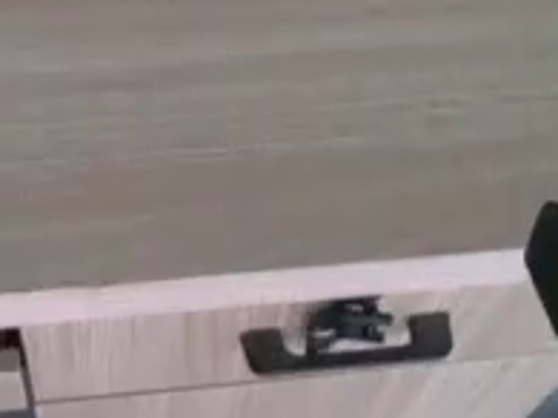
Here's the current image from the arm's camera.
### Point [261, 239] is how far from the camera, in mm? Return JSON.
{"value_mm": 421}

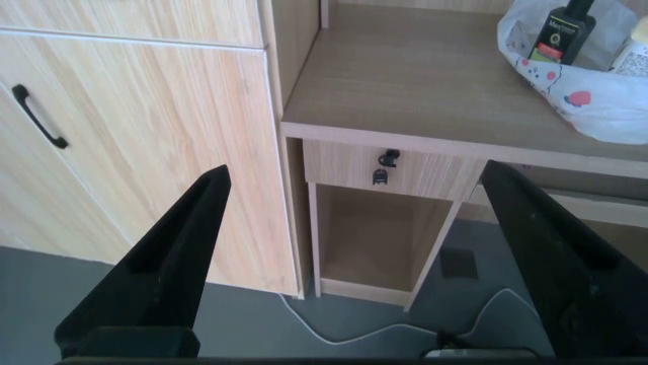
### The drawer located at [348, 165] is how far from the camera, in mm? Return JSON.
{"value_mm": 566}

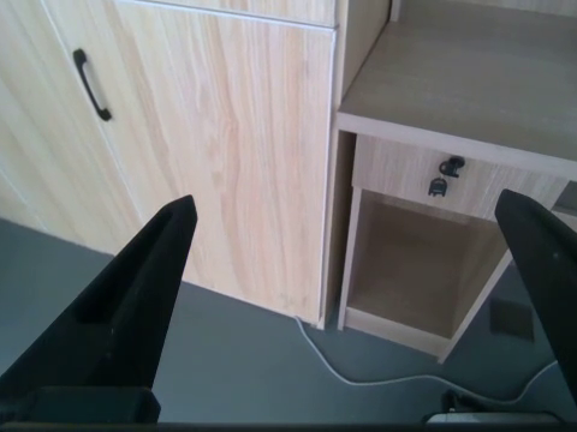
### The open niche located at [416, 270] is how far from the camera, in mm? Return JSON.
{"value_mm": 1044}

